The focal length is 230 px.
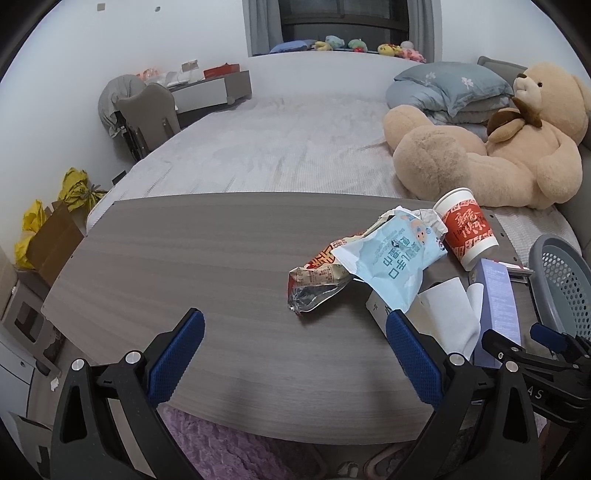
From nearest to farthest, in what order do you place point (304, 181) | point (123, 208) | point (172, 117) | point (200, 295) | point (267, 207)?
point (200, 295) < point (267, 207) < point (123, 208) < point (304, 181) < point (172, 117)

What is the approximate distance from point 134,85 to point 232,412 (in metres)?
1.79

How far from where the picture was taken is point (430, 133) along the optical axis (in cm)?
33.9

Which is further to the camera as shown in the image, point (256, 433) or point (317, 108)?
point (317, 108)

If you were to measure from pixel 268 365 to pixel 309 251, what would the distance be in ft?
0.43

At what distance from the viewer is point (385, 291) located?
149 millimetres

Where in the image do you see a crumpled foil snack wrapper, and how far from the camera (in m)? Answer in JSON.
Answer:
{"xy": [314, 288], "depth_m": 0.188}

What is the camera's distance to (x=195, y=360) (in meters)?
0.17

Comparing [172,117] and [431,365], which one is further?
[172,117]

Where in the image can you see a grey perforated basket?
(561, 280)

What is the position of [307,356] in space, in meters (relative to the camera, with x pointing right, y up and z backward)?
(0.010, -0.091, -0.174)

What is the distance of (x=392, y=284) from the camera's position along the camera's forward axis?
15.2 centimetres

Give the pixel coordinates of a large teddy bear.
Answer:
(491,147)

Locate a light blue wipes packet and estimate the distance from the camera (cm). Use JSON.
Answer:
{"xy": [391, 258], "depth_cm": 15.9}

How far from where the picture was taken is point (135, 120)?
1.03 metres

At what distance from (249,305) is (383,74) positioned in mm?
1755

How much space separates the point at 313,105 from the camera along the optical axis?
1188mm

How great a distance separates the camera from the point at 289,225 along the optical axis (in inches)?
11.33

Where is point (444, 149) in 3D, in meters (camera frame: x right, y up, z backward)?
(0.282, 0.187, -0.334)

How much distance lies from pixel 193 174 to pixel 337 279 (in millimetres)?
621

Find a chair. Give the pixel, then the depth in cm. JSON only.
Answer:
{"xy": [147, 110], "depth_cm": 98.1}

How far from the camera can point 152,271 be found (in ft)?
0.82

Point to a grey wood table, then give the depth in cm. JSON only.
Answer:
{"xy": [184, 266], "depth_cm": 25.1}
